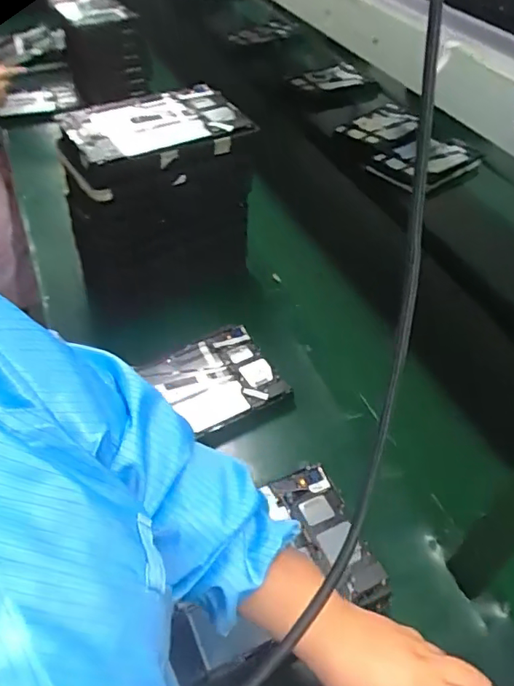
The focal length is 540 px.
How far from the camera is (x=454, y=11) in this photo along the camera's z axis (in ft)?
1.540

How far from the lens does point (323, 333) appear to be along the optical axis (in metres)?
0.907

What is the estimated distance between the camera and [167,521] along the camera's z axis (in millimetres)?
358

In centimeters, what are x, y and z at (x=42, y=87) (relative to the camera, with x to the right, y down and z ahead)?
(-52.8, -63.0, 132.5)

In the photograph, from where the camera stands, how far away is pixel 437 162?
1163 millimetres

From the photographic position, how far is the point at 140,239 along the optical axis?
30.72 inches

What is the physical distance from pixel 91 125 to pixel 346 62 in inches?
34.89

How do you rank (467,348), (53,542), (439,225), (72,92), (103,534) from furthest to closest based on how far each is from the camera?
(72,92)
(439,225)
(467,348)
(103,534)
(53,542)

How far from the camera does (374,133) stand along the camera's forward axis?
48.30 inches

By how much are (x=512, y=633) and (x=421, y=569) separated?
0.102 m

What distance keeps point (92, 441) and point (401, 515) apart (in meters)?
0.459

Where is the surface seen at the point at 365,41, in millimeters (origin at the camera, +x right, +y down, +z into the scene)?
(106, -294, 525)

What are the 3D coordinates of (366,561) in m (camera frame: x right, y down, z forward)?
(0.109, 0.218, 0.536)

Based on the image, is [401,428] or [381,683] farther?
[401,428]

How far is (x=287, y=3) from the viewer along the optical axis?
0.594 metres

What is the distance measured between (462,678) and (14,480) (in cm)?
33.9

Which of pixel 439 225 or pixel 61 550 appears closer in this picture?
pixel 61 550

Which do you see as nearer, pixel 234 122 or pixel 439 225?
pixel 234 122

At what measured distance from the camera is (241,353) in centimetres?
75.9

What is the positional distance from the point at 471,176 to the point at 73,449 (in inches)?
43.47

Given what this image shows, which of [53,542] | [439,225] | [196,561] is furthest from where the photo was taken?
[439,225]

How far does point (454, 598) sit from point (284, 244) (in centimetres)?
57.8

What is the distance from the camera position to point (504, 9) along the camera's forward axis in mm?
434
